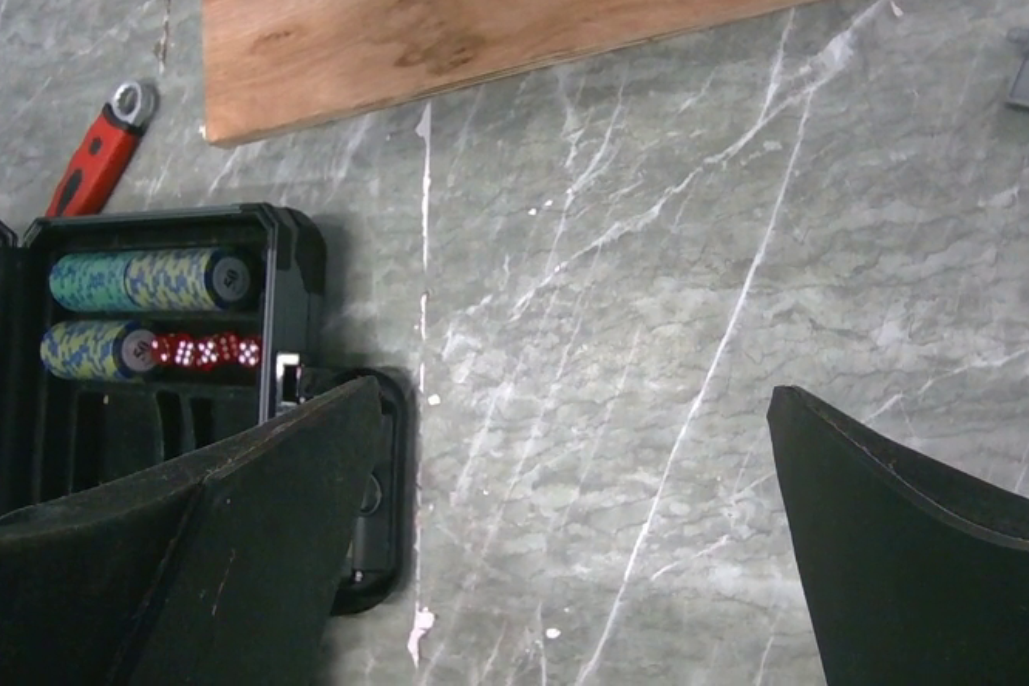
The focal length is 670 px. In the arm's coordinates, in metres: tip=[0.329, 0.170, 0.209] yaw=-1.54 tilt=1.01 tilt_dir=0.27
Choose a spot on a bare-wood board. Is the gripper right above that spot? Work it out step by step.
Bare-wood board: pixel (332, 44)
Spot straight below the gripper: (729, 383)
Offset right in the picture ≈ -0.236 m
Offset up in the picture ≈ 0.208 m
Picture right, in the arm's axes = (cos(yaw), sin(yaw)) = (cos(-1.54), sin(-1.54)) = (0.031, -1.000)
Picture up, in the arm's axes = (-sin(yaw), cos(yaw)) = (1.000, 0.031)
Move = offset right * picture right + offset up * picture up = -0.236 * (0.031, -1.000) + 0.208 * (1.000, 0.031) = (0.201, 0.242) m
Target = tip + move = (0.329, 0.170) + (0.201, 0.242) = (0.530, 0.412) m
Distance to move = sqrt(0.201^2 + 0.242^2) = 0.315 m
Lined up (within 0.02 m)? 0.315 >= 0.02, so no
